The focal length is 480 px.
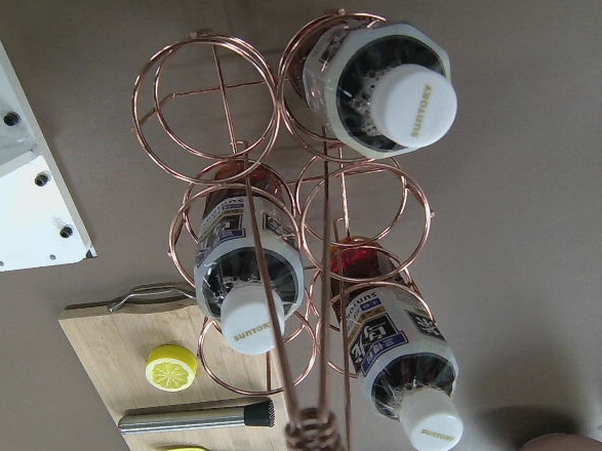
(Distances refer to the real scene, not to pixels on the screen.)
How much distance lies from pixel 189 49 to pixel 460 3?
224 millimetres

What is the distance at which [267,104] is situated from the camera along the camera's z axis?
0.42m

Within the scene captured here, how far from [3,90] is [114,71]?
0.316ft

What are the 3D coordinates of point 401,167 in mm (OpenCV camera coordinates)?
(96, -55, 456)

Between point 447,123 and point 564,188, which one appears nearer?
point 447,123

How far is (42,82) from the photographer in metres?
0.41

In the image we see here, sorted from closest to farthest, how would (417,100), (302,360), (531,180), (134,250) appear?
(417,100) < (531,180) < (134,250) < (302,360)

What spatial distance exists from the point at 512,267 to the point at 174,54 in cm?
40.2

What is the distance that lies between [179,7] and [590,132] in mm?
376

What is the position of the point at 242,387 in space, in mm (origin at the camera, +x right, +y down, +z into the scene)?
(-74, 206, 601)

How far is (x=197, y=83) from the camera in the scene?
415 millimetres

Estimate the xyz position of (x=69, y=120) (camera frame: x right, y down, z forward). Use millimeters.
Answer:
(-212, -96, 433)

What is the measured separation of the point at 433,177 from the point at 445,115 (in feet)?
0.82

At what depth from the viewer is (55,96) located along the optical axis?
42.1 cm

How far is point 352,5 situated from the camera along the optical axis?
0.38 m

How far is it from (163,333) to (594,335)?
51.1 cm

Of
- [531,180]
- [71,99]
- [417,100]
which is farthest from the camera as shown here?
[531,180]

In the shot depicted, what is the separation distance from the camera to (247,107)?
0.43m

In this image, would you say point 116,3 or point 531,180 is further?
point 531,180

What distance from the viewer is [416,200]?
0.48 meters

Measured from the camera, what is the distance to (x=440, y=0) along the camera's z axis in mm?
380

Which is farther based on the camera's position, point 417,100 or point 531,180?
point 531,180

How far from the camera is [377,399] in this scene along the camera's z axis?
0.967ft
